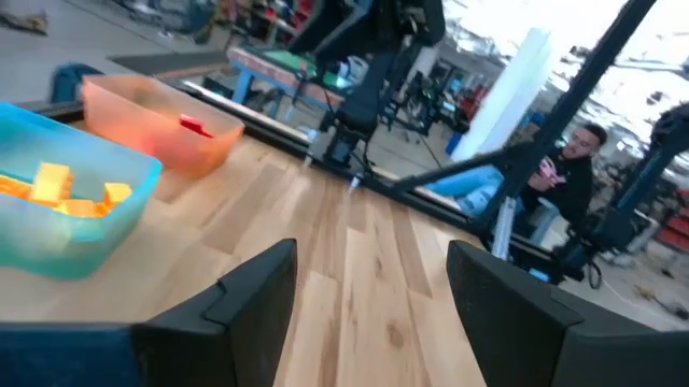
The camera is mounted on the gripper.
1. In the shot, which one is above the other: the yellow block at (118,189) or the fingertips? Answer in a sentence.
In the shot, the yellow block at (118,189) is above the fingertips.
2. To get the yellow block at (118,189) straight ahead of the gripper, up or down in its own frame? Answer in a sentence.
In the gripper's own frame, the vertical direction toward the yellow block at (118,189) is down.
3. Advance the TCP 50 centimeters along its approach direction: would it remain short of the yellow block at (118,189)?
nope
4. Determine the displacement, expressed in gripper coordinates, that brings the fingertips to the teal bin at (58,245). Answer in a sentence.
In the end effector's own frame, reaching the teal bin at (58,245) takes a move of 21.8 centimeters left, 6.2 centimeters down and 12.4 centimeters forward.
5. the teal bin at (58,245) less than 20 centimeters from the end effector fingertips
nope
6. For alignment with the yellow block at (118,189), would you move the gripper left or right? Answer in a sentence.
Relative to the end effector, the yellow block at (118,189) falls on the left.
